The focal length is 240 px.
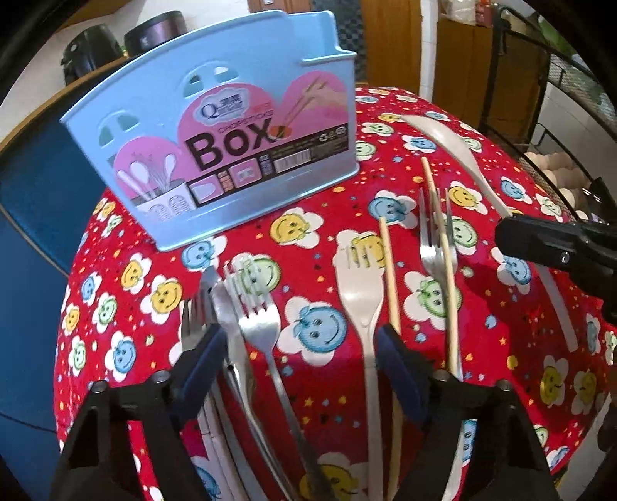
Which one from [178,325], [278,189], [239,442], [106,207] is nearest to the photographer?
[239,442]

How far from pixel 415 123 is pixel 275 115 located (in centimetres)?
8.1

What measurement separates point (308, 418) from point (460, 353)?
8.7cm

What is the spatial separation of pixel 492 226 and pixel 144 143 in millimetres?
250

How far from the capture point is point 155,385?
0.205 feet

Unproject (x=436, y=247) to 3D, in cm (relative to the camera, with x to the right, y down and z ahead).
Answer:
(8.8, -1.1, 14.1)

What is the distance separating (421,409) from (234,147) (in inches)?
6.32

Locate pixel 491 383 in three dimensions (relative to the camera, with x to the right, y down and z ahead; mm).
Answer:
(106, 67, 89)

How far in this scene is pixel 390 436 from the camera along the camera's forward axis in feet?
0.291

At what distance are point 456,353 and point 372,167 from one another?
0.165m

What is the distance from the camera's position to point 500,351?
0.320ft

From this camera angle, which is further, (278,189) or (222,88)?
(278,189)

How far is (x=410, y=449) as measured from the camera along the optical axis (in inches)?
3.24

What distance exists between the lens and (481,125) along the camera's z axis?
30.8cm

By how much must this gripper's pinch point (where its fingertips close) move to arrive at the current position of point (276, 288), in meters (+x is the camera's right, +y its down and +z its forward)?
(-0.016, -0.020, 0.013)

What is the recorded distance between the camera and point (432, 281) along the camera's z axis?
13.1 centimetres

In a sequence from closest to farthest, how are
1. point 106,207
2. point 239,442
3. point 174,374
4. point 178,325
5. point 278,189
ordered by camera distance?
point 174,374
point 239,442
point 178,325
point 278,189
point 106,207

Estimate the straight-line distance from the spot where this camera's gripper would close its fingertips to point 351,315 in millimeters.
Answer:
28

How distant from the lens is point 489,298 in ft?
0.380

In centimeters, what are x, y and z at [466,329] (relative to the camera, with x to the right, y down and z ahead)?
(9.4, 3.8, 11.0)

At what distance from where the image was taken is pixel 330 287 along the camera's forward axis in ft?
0.458

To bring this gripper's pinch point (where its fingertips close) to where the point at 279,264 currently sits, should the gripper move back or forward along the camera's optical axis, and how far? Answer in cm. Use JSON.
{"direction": "forward", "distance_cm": 2.3}

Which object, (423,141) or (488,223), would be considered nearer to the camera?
(488,223)

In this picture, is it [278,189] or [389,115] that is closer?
[278,189]

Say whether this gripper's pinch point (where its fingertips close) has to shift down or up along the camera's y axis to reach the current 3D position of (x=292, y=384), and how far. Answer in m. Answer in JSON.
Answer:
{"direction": "down", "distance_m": 0.027}

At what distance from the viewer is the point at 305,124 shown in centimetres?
13.8

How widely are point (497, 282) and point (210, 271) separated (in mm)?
199
